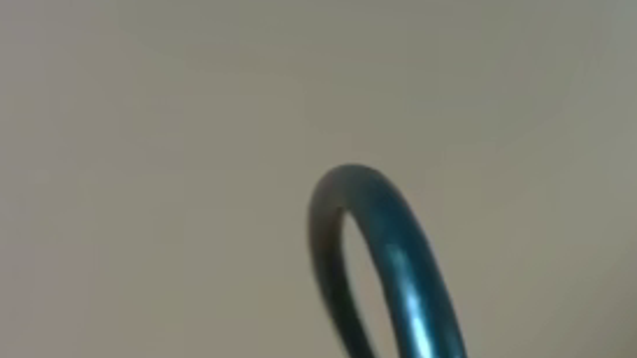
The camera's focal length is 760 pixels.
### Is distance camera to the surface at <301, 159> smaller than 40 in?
yes

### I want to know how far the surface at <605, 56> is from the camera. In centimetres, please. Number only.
65.1

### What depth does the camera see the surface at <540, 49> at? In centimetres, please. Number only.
63.4

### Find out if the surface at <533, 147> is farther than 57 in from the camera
no

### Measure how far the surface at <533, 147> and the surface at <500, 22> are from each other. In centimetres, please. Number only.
12.6

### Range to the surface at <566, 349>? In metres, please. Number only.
0.796

